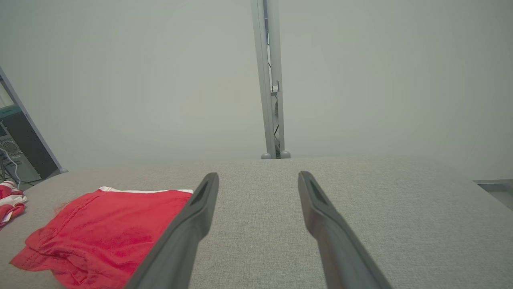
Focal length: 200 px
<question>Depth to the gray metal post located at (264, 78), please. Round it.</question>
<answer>0.66m</answer>
